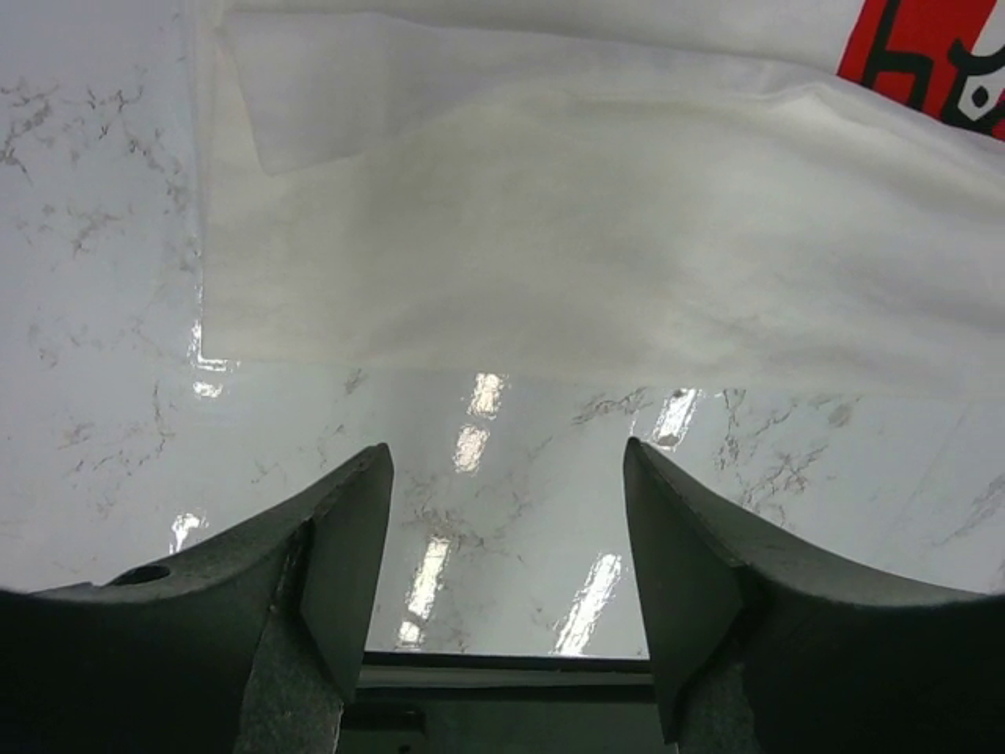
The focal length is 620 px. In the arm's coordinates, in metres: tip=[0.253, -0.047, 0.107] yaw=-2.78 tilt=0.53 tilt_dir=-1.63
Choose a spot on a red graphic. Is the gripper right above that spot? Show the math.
Red graphic: pixel (908, 51)
Where the gripper would land: (448, 331)
Gap right in the image ~ 0.179 m
Gap up in the image ~ 0.100 m
Image right, in the arm's axes = (cos(yaw), sin(yaw)) = (cos(-2.78), sin(-2.78)) = (-0.935, -0.354)
Image up, in the arm's axes = (-sin(yaw), cos(yaw)) = (0.354, -0.935)
Move = gap right * image right + gap up * image up = 0.179 * (-0.935, -0.354) + 0.100 * (0.354, -0.935) = (-0.132, -0.157) m
New position = tip + move = (0.253, -0.047) + (-0.132, -0.157) = (0.121, -0.204) m
Length of the move = sqrt((-0.132)**2 + (-0.157)**2) = 0.205 m
Lined up (within 0.02 m)? 0.205 >= 0.02, so no
